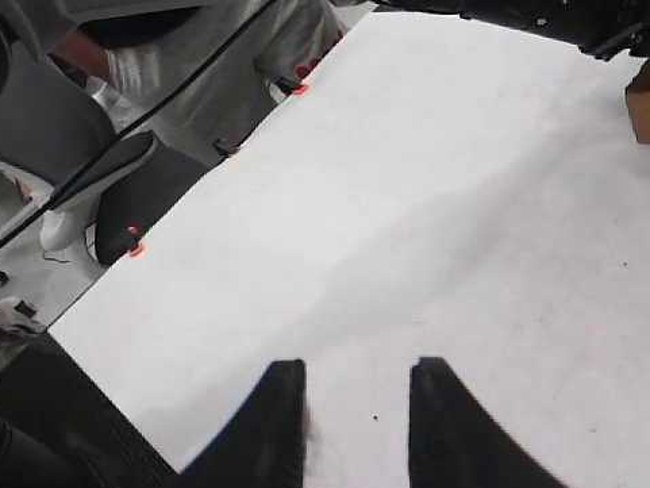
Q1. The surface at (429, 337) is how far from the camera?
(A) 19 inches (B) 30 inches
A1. (A) 19 inches

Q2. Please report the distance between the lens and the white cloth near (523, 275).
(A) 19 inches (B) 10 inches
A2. (A) 19 inches

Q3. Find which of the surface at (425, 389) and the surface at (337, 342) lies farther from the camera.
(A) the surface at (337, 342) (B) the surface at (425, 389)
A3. (A) the surface at (337, 342)

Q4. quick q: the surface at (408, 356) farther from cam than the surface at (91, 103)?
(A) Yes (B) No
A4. (B) No

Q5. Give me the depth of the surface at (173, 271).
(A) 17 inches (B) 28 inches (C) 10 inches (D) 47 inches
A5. (B) 28 inches

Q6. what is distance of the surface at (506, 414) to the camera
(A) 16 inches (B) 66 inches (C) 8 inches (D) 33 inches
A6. (A) 16 inches

